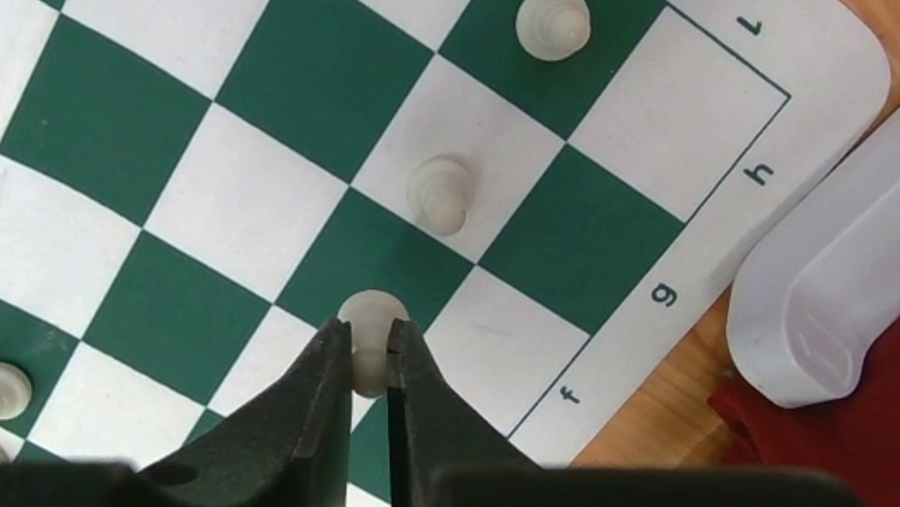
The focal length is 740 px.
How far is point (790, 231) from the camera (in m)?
0.176
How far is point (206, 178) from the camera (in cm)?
17.7
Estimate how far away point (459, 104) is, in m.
0.171
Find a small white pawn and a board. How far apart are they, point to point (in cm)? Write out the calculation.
Small white pawn: pixel (552, 19), depth ≈ 15.7 cm
Board: pixel (87, 62), depth ≈ 16.6 cm
Gap in the image plane ≈ 10.3 cm
Depth gap = 16.6 - 15.7 = 0.9 cm
Straight-line distance = √(gap in the image plane² + depth gap²) = √(10.3² + 0.9²) = 10.3 cm
